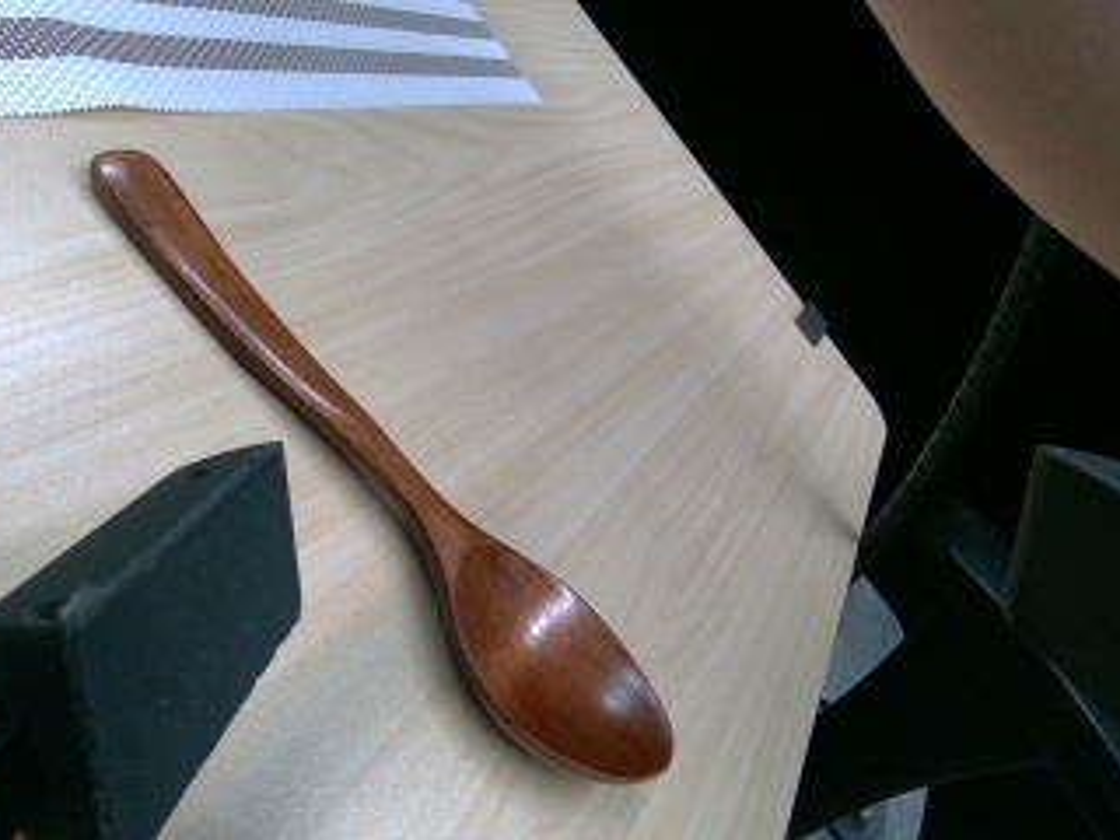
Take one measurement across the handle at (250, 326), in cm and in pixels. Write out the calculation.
Real size ≈ 10.9 cm
Opposite edges: (106, 155), (428, 537)
Size in the image = √((428 - 106)² + (537 - 155)²) = 500 px
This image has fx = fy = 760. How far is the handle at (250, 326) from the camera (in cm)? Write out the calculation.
Depth = focal length · real size / size in the image = 760 · 10.9 / 500 = 16.6 cm
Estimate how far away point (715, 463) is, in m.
0.30
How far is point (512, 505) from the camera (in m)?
0.21
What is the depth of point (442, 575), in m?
0.17
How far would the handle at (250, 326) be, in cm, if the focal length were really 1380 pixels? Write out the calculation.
Depth = focal length · real size / size in the image = 1380 · 10.9 / 500 = 30.1 cm
